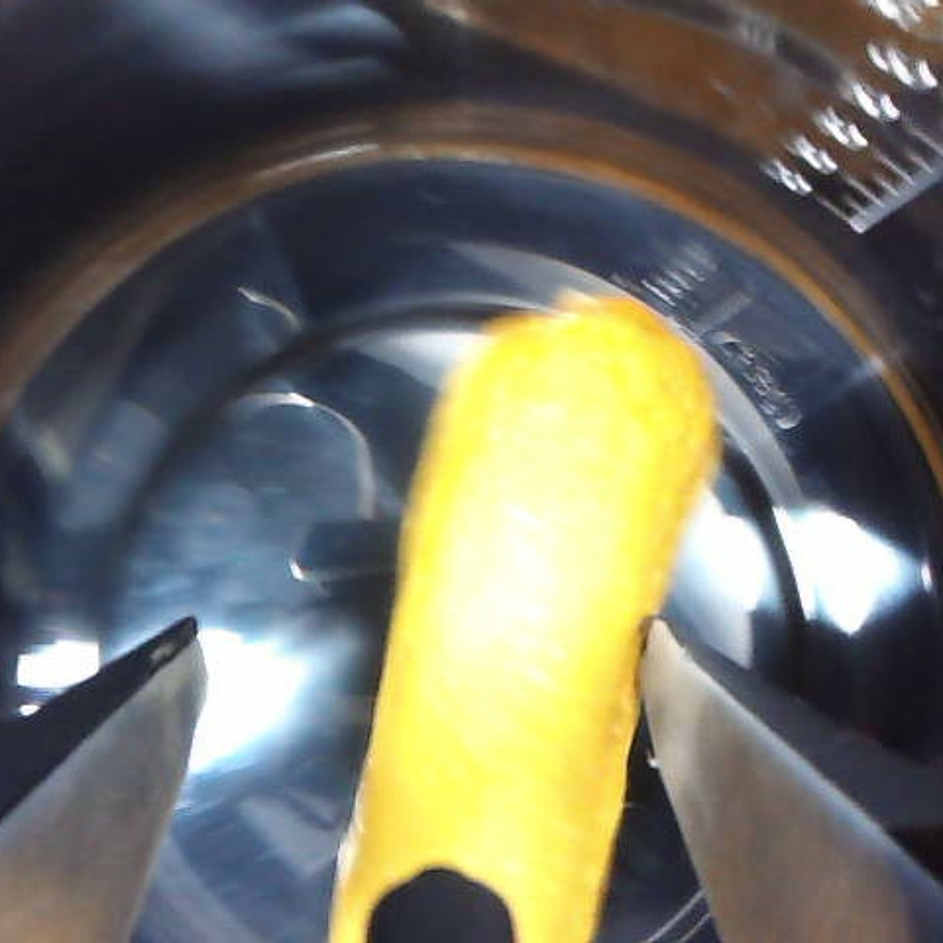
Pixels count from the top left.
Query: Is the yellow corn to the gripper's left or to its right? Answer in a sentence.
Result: Pretty sure it's right.
